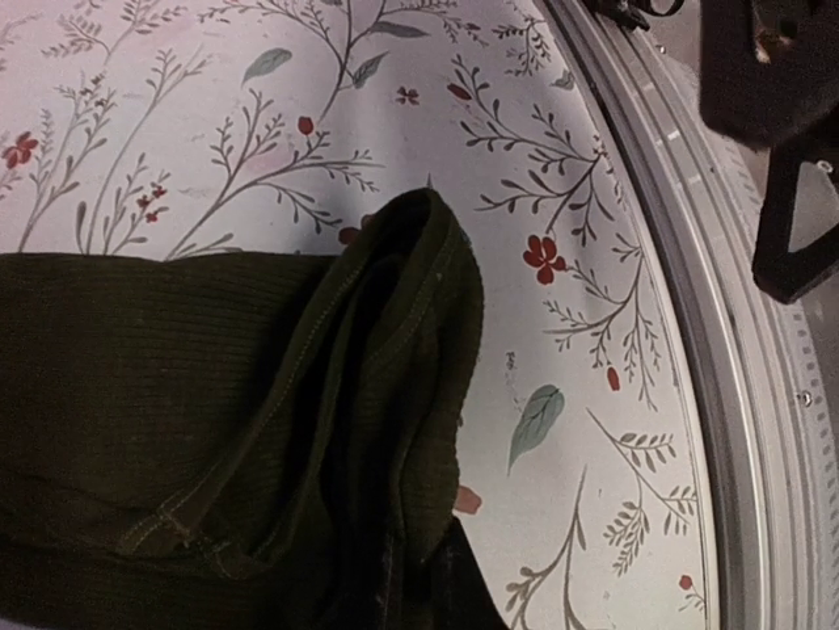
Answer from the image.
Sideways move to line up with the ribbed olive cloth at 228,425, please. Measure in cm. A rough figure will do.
4 left
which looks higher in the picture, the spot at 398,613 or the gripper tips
the gripper tips
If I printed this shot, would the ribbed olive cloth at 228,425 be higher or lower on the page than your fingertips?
higher
